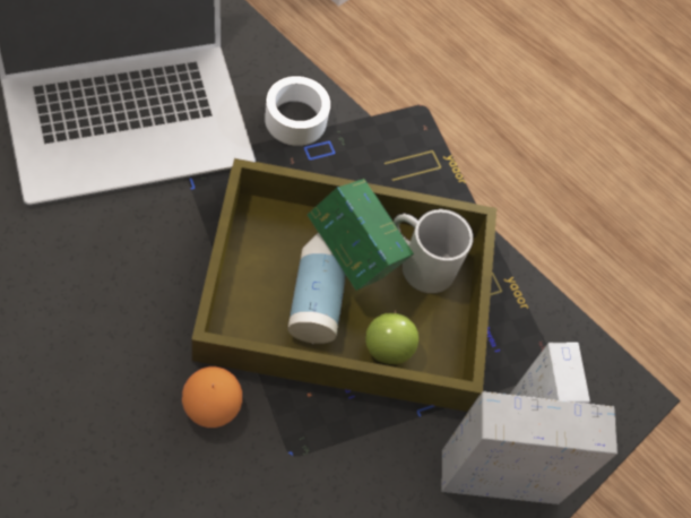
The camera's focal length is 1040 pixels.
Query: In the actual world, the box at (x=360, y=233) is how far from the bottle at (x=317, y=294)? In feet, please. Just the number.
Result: 0.3
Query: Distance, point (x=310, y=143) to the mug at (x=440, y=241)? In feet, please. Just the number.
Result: 0.9
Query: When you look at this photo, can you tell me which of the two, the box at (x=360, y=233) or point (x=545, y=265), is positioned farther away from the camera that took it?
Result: point (x=545, y=265)
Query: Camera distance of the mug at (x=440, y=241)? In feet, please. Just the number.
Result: 5.2
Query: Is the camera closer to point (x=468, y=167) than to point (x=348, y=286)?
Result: No.
